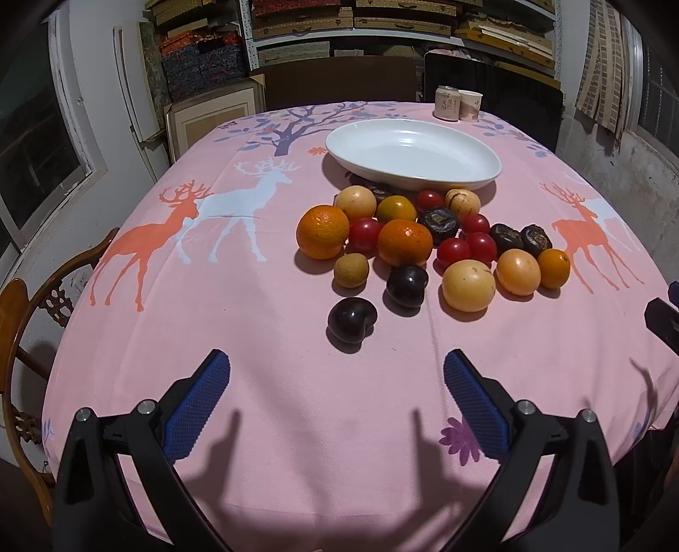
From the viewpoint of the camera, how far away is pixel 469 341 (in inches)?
6.61

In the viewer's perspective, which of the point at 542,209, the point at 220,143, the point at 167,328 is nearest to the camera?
the point at 167,328

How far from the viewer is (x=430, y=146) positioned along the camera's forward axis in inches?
15.07

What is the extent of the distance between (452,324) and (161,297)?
253 mm

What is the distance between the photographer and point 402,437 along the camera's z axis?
129mm

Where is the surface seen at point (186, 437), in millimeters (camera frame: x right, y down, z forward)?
(-49, 52, 64)

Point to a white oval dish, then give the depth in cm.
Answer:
(414, 153), 36.1 cm

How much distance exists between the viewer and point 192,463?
0.12 metres

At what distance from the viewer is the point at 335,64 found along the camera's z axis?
3.398ft

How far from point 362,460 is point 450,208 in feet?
0.78

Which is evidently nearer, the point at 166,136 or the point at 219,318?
the point at 219,318

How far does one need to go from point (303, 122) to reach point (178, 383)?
23.61 inches

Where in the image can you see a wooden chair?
[26,314]

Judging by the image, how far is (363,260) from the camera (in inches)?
7.84

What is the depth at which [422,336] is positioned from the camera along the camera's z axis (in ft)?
0.57

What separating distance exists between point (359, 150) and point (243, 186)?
18.3 centimetres

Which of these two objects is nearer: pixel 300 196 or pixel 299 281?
pixel 299 281

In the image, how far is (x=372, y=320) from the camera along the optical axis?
16.9 cm

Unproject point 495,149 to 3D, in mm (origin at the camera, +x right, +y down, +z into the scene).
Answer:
(324, -264, 406)
